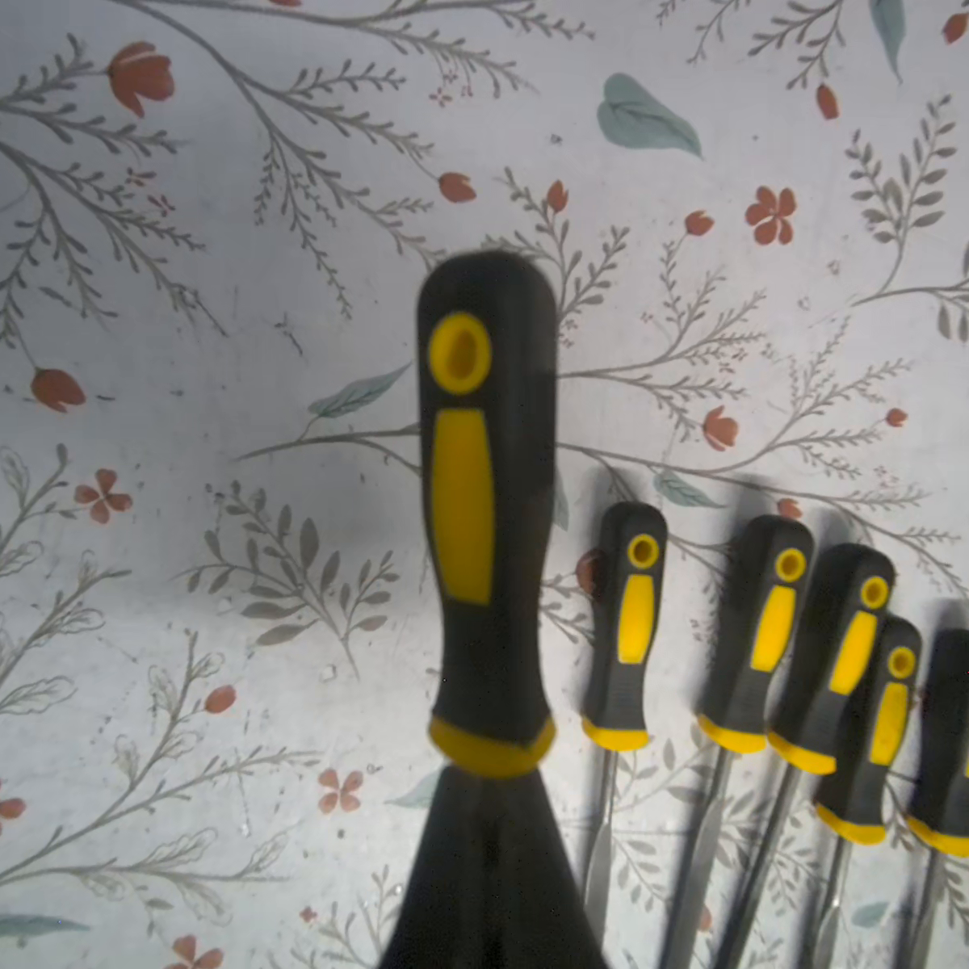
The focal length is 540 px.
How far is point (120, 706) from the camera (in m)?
0.134
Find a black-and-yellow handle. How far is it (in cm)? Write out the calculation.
Location: (631, 522)
Edges: (613, 750), (636, 502)
Apparent size = √((636 − 613)² + (750 − 502)²) = 249 px
True size ≈ 6.1 cm
Depth = focal length × true size ÷ apparent size = 540 × 6.1 ÷ 249 = 13.2 cm
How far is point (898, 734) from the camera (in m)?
0.152
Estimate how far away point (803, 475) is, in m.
0.160
